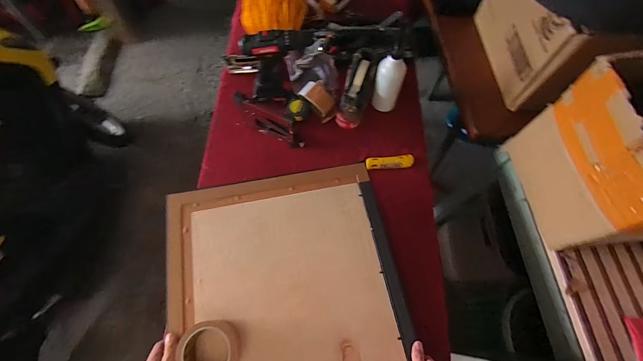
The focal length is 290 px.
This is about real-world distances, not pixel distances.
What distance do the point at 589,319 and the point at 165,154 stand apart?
5.642 ft

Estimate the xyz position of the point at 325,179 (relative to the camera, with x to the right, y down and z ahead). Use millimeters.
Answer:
(10, -2, 689)

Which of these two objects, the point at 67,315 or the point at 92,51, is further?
the point at 92,51

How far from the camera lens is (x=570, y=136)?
1.911 ft

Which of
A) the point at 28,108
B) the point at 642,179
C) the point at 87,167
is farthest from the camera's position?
the point at 87,167

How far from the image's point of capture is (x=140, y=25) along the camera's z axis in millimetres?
1866

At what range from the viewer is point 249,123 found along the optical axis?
0.827 m

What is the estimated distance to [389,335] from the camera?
565 millimetres

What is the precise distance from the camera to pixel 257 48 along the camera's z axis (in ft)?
2.346

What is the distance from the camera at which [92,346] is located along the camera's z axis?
49.04 inches

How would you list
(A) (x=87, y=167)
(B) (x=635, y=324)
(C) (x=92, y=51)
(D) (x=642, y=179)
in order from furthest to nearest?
(C) (x=92, y=51), (A) (x=87, y=167), (B) (x=635, y=324), (D) (x=642, y=179)

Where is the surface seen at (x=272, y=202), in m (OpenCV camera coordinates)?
(-0.111, 0.050, 0.663)

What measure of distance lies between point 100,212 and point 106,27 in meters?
1.386

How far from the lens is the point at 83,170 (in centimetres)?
128.4

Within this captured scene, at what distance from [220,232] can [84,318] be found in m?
1.128

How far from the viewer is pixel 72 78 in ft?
6.063

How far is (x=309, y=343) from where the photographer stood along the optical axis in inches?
21.88

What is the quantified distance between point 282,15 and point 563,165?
32.51 inches

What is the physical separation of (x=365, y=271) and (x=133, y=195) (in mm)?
1303

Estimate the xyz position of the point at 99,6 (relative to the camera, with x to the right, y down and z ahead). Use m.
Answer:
(-1.458, -1.143, 1.931)

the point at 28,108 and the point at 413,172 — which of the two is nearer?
the point at 413,172

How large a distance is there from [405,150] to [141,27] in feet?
6.415

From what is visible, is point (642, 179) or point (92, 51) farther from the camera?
point (92, 51)
